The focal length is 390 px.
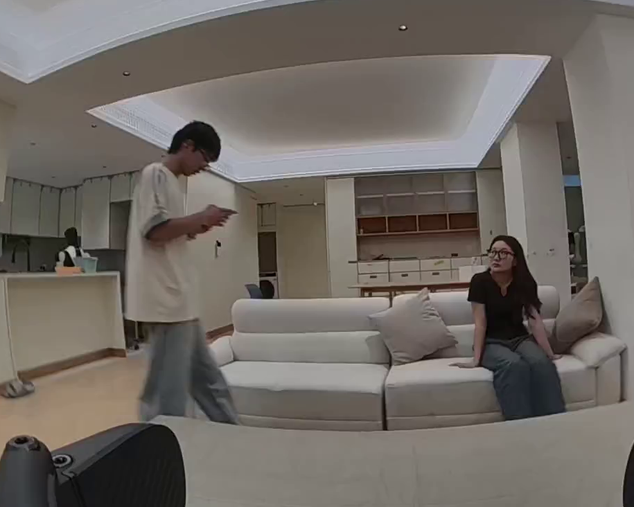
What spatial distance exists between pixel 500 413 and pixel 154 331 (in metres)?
1.70

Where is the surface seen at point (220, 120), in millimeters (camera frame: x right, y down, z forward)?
(-1192, -1553, 4479)

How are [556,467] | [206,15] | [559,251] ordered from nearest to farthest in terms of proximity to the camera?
[556,467] → [206,15] → [559,251]

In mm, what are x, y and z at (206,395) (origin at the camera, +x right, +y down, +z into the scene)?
(-552, 670, 1795)

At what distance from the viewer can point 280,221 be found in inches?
269.31

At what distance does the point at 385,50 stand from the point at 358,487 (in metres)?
2.43

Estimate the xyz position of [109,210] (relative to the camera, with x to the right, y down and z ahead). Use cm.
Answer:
(-315.3, -60.5, 546.9)

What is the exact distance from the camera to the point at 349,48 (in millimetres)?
2345

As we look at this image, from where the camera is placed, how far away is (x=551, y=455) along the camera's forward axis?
759 mm

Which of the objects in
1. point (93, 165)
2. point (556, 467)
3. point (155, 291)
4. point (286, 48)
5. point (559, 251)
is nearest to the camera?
point (556, 467)

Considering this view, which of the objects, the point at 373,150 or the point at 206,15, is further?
the point at 373,150

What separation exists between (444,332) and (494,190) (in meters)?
3.75

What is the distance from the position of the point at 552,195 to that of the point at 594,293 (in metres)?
1.91

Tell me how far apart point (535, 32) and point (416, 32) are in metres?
0.74

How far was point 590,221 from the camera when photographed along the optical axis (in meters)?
2.00

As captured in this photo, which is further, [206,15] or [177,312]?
[206,15]

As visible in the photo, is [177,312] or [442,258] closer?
[177,312]

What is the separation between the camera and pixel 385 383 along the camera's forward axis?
6.588ft

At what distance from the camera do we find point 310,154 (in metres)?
5.90

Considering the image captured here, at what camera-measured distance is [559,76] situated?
240.7 cm

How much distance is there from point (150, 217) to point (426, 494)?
130.9cm

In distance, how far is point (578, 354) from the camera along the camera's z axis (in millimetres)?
1796

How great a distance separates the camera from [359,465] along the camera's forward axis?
0.91 m
